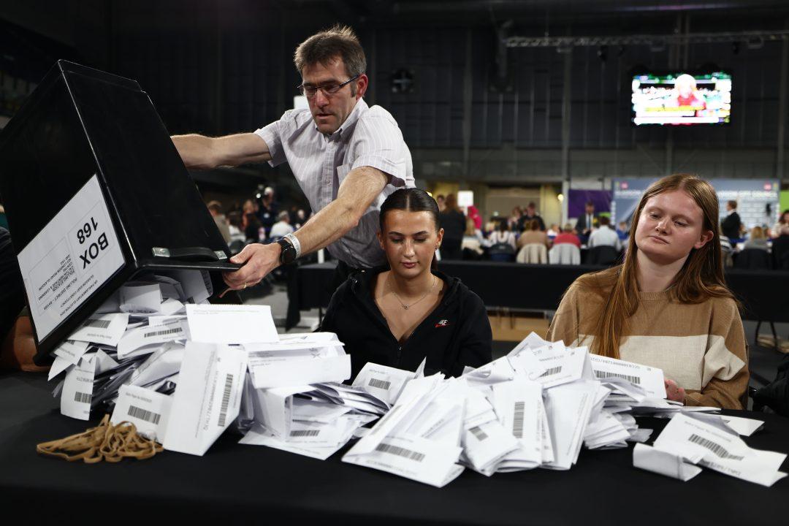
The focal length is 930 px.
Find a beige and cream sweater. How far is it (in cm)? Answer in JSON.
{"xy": [669, 341], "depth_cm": 211.8}
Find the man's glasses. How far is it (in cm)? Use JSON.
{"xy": [324, 88], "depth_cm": 216.8}
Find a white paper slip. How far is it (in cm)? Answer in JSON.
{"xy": [412, 459], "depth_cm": 142.4}
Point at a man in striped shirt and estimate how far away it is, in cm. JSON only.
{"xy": [322, 161], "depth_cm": 237.9}
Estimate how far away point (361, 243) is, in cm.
241.3
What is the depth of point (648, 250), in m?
2.154
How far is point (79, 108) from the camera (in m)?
1.655
